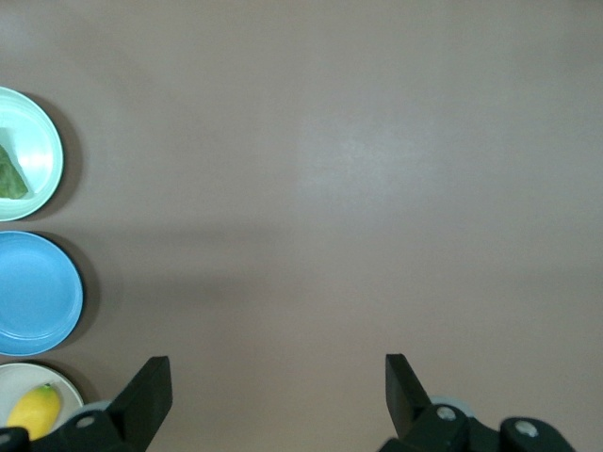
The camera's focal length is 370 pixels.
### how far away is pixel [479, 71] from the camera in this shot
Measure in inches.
22.6 in or so.

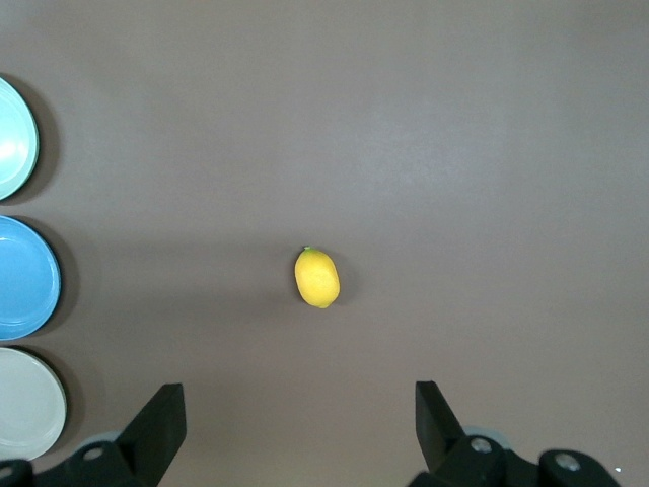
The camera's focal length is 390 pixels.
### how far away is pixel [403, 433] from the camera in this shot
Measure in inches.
25.2 in or so.

